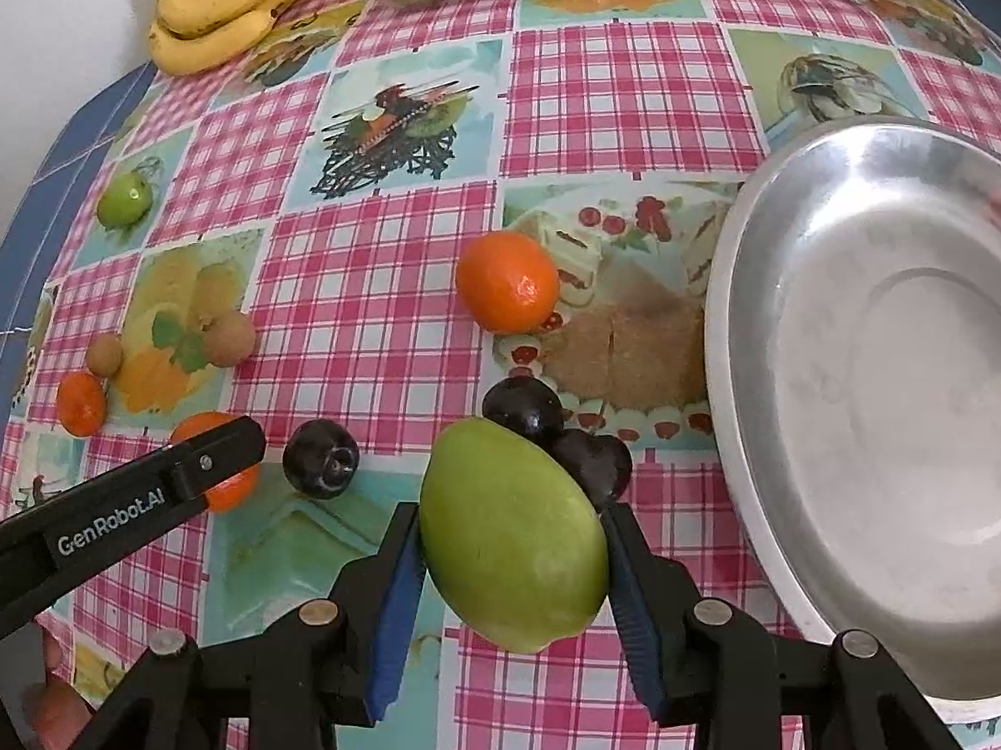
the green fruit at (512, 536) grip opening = 3.7 cm
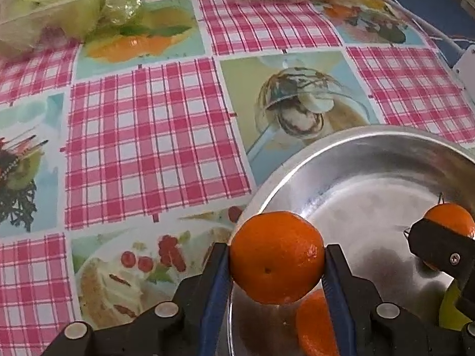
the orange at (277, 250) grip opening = 3.4 cm
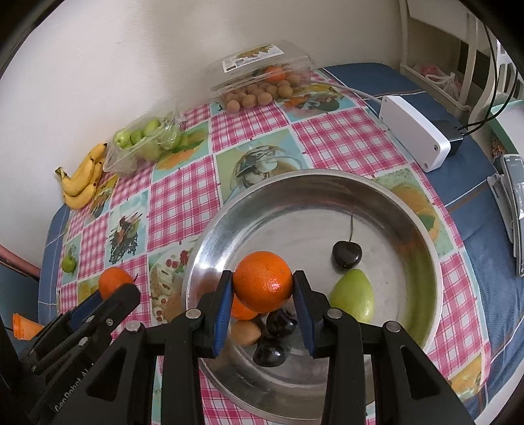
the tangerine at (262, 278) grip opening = 3.4 cm
